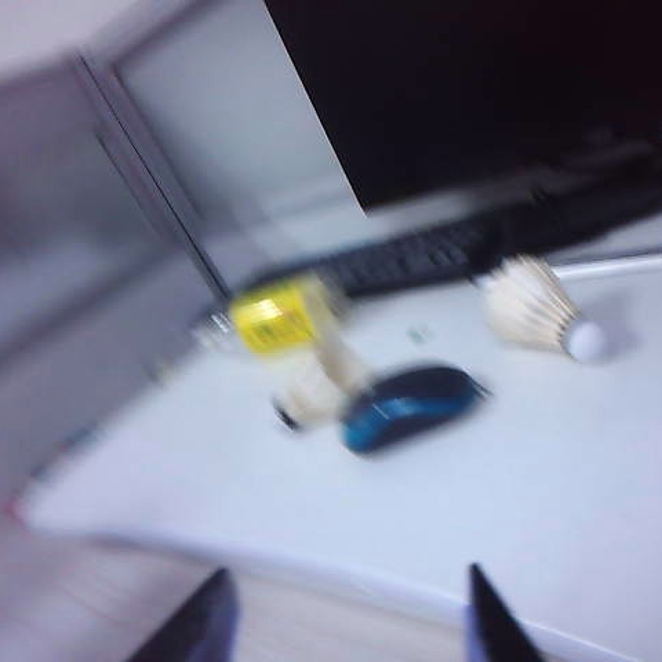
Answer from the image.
[request] Sideways distance, fingertips to the mouse?
[reply] right by 0.003 m
[request] find the forward offset of the mouse from the fingertips along the gripper's axis
[reply] around 0.255 m
